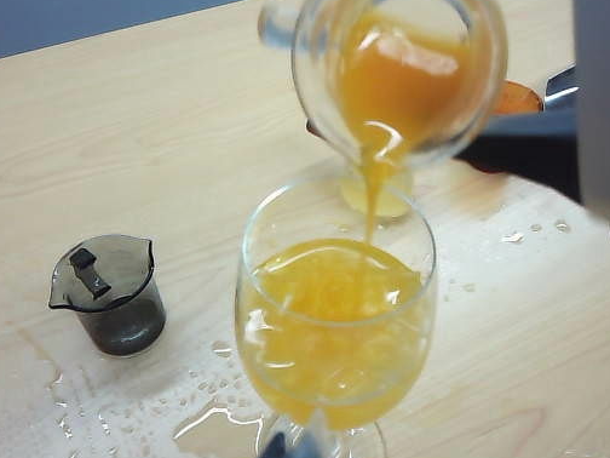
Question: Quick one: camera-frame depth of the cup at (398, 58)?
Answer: The camera is 16.2 cm from the cup at (398, 58).

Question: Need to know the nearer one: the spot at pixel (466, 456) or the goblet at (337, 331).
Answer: It's the goblet at (337, 331).

